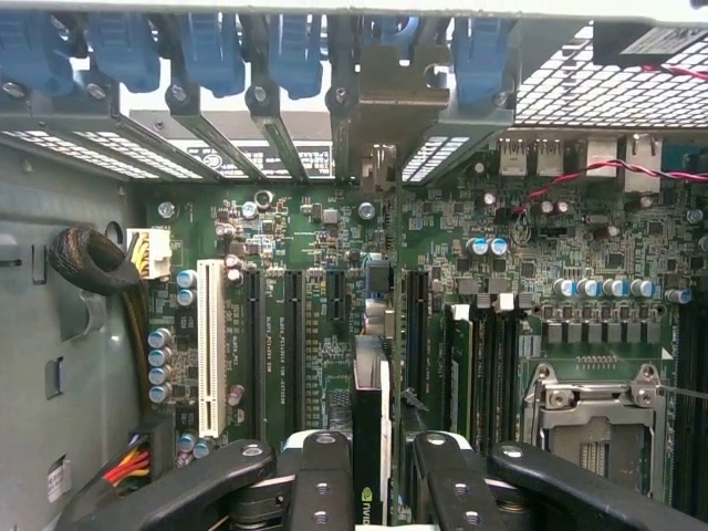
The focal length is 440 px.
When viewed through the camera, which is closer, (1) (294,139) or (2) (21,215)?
(2) (21,215)

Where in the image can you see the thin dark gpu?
(370, 401)

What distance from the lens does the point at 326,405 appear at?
224 millimetres

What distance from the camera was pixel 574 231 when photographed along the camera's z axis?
223mm

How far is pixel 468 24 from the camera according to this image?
9.6 centimetres

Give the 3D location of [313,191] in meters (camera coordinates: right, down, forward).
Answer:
(-0.020, -0.040, 0.219)

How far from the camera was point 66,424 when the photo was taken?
0.168m

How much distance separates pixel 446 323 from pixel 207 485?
0.158m

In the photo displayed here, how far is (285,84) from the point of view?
0.101 meters

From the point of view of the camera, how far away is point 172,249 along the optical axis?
8.55 inches

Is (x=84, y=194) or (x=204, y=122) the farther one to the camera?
(x=84, y=194)

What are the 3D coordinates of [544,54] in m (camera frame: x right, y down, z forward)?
(0.050, -0.056, 0.112)

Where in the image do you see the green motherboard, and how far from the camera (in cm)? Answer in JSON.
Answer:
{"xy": [553, 249], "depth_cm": 22.3}

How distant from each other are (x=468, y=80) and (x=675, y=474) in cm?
24.7

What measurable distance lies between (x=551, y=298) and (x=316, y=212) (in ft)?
0.420

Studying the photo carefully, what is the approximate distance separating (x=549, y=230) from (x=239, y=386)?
0.577 ft

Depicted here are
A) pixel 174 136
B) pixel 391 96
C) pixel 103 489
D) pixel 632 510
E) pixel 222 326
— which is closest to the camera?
pixel 632 510

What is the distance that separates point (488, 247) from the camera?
0.711ft

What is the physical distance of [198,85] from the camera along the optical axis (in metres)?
0.108
